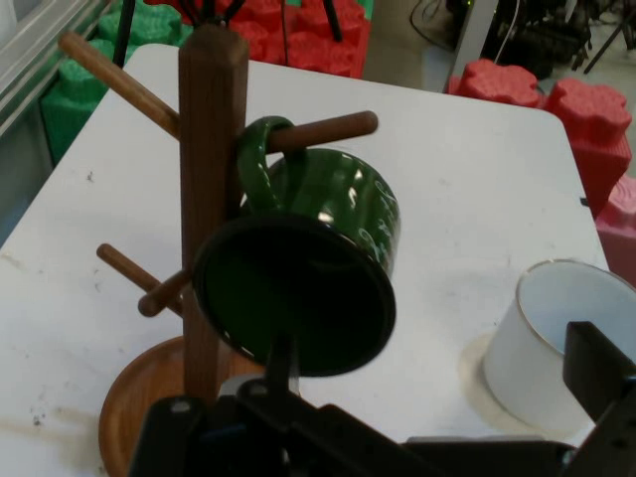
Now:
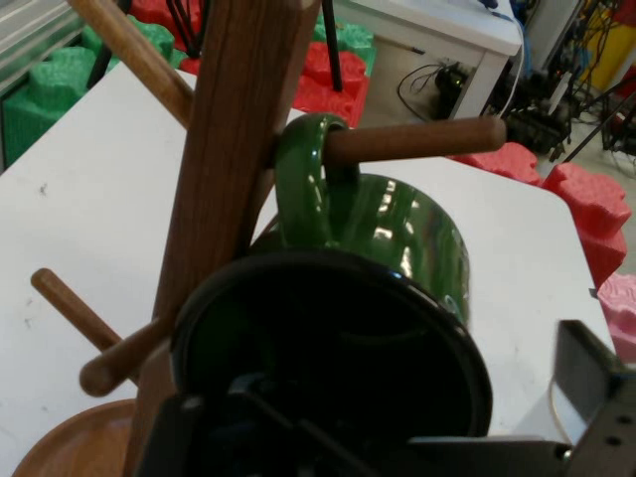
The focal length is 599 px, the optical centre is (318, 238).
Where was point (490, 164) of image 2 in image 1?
[490, 91]
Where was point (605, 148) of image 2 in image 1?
[630, 48]
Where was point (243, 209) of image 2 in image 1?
[225, 190]
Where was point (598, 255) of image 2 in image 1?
[604, 163]
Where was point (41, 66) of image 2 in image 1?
[68, 63]
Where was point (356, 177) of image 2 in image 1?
[302, 155]
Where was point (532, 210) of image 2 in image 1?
[526, 131]
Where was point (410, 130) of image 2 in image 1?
[319, 127]
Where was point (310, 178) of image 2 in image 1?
[260, 165]
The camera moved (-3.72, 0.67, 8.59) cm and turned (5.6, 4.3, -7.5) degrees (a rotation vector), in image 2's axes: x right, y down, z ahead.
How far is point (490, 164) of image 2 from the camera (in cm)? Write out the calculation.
Match in image 1: (490, 91)
Lens distortion: small
Corrected for the turn = (490, 91) rotated by (-5.6, -4.3, 7.5) degrees = (453, 174)
Disparity in x = 453 - 490 = -37 px
Pixels from centre = 453 - 318 = 135 px
Depth = (focal length · move right - pixels from centre · move ahead) / disparity = (599 · (-3.72) - 135 · 8.59) / (-37) = (-2228.28 - 1159.65) / (-37) = -3387.93 / (-37) = 91.6 cm
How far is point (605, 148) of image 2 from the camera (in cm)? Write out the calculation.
Match in image 1: (630, 48)
Lens distortion: small
Corrected for the turn = (630, 48) rotated by (-5.6, -4.3, 7.5) degrees = (586, 153)
Disparity in x = 586 - 605 = -19 px
Pixels from centre = 586 - 318 = 268 px
Depth = (focal length · move right - pixels from centre · move ahead) / disparity = (599 · (-3.72) - 268 · 8.59) / (-19) = (-2228.28 - 2302.12) / (-19) = -4530.4 / (-19) = 238.4 cm
